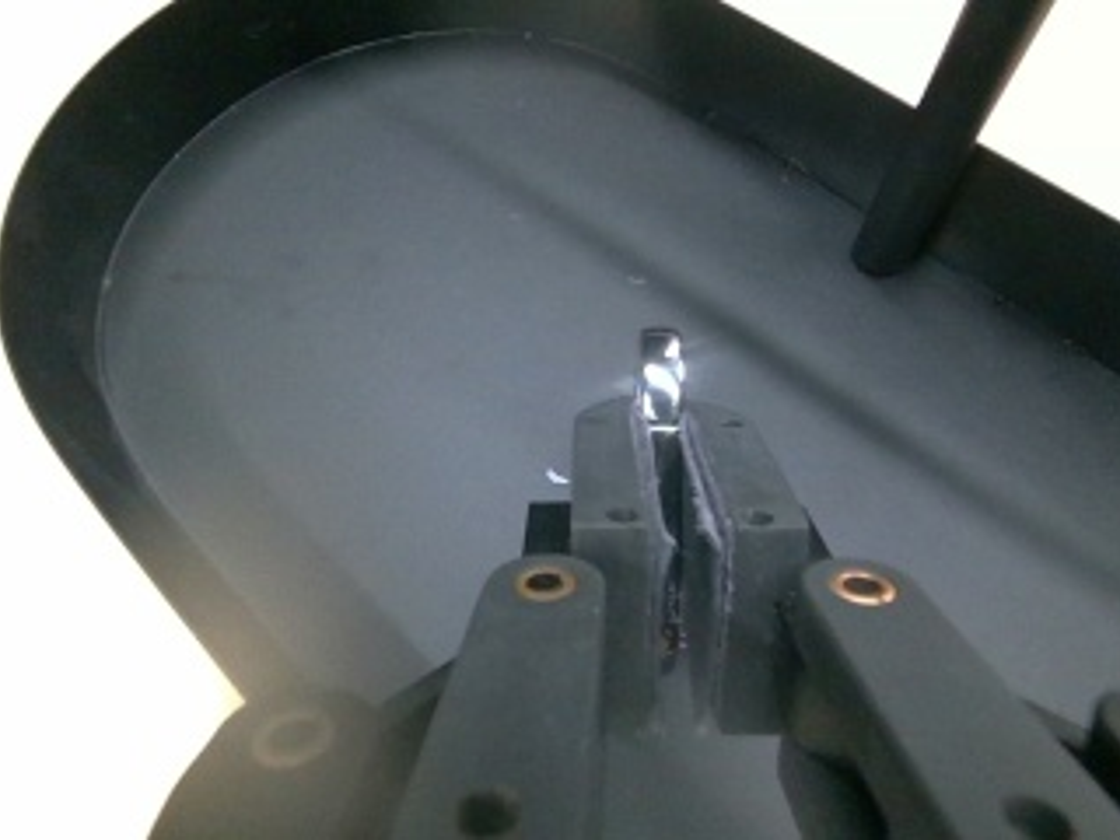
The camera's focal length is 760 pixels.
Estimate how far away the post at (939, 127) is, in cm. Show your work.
Real size: about 1.2 cm
Opposite edges: (914, 115), (974, 145)
Apparent size = sqrt((974 - 914)^2 + (145 - 115)^2) = 67 px
Distance = focal length * real size / apparent size = 760 * 1.2 / 67 = 13.6 cm
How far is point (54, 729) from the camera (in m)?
0.13
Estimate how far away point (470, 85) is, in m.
0.20
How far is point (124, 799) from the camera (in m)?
0.13
